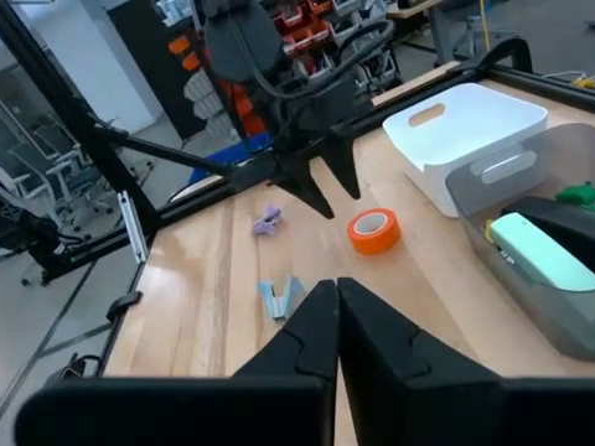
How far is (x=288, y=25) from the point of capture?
2.244 m

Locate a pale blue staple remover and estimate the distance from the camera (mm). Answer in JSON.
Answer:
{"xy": [283, 297], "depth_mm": 459}

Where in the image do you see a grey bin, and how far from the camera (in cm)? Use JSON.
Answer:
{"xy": [591, 259], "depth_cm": 30.4}

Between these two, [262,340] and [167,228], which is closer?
[262,340]

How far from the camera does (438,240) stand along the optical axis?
0.453m

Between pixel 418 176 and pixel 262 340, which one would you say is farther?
pixel 418 176

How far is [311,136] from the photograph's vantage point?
41.0 centimetres

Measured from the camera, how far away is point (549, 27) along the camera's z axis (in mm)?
3219

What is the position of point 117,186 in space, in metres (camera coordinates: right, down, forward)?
(-0.352, -0.071, 0.775)

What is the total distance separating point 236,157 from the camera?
2.592 metres

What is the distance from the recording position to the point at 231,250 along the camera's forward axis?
0.636 meters

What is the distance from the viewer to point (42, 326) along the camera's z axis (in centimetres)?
265.3

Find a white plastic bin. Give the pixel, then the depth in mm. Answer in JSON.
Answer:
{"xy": [461, 130], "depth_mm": 573}

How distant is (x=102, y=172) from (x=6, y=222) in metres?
0.209

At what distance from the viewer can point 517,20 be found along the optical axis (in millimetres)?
3665

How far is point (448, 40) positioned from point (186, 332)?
2705 millimetres

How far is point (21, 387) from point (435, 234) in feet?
8.380

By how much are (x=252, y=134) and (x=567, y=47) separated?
2299 millimetres

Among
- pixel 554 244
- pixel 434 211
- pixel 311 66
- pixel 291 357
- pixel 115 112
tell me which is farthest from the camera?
pixel 115 112

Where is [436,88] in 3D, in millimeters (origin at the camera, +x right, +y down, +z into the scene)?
(273, -264, 783)
